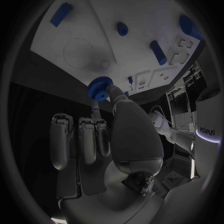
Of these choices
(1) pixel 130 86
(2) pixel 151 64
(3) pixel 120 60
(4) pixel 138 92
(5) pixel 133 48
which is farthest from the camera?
(4) pixel 138 92

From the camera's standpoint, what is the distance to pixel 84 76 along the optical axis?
151 mm

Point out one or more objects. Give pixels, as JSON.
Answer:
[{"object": "blue gear", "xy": [99, 90]}]

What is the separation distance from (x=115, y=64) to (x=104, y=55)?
0.036 m

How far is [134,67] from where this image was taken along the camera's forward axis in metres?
0.153

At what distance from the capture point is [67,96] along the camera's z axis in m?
0.222

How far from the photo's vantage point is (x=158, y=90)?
33.7 centimetres

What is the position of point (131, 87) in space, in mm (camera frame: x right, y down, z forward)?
(85, -80, 248)

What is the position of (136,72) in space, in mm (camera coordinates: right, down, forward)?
(81, -100, 172)

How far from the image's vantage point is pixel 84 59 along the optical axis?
106 mm

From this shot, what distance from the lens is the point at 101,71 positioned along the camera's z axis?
0.151m

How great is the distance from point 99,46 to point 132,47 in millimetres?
61

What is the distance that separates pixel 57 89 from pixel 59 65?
0.104 metres

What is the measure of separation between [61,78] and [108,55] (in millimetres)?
138

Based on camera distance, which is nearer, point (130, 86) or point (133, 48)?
point (133, 48)

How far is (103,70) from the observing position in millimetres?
150

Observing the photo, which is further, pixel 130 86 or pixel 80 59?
pixel 130 86

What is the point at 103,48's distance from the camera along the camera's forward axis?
95mm
